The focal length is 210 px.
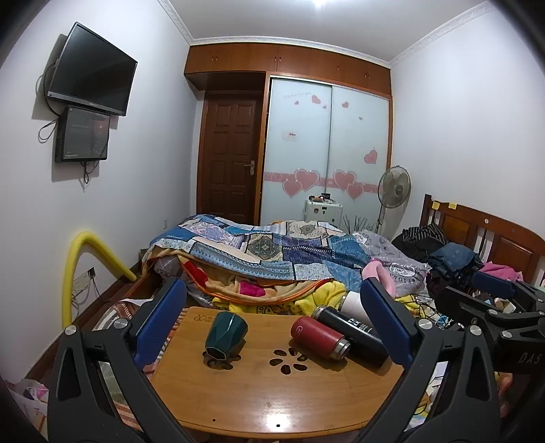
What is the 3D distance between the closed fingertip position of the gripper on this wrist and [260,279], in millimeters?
652

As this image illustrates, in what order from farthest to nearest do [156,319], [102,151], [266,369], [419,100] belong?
[419,100] > [102,151] > [266,369] > [156,319]

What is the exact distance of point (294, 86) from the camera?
2.022 meters

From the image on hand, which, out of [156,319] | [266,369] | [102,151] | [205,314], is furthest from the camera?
[102,151]

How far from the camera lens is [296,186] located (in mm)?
2293

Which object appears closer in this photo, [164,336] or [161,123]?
[164,336]

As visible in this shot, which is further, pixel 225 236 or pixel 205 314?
pixel 225 236

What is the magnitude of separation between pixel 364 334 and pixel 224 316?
286mm

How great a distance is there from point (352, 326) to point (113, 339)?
0.430m

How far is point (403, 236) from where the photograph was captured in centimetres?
155.8

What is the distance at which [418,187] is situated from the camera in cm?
168.3

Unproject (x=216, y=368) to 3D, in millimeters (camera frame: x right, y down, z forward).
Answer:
(-107, 278, 311)

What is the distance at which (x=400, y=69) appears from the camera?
1.678 meters

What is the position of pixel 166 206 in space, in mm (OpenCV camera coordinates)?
(-1198, -146, 2118)

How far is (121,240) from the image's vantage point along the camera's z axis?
1.292 meters

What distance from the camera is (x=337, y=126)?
212.5 cm

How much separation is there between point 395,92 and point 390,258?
84.94 inches

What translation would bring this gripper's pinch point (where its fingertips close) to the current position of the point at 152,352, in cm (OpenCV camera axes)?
(-5.2, 2.2, -6.5)

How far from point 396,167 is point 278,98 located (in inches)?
57.08

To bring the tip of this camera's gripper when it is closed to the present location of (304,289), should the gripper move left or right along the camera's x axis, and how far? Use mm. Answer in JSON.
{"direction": "right", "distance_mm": 106}

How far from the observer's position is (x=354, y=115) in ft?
6.839

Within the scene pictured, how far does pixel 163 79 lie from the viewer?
1.496 metres

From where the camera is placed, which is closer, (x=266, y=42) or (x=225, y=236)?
(x=225, y=236)

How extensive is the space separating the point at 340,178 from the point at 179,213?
2.022 metres

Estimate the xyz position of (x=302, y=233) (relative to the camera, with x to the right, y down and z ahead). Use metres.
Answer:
(0.181, 0.087, 1.286)

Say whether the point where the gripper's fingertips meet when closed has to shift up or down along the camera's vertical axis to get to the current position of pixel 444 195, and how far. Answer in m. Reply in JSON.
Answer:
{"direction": "up", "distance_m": 0.238}

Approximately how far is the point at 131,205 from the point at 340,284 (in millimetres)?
1616
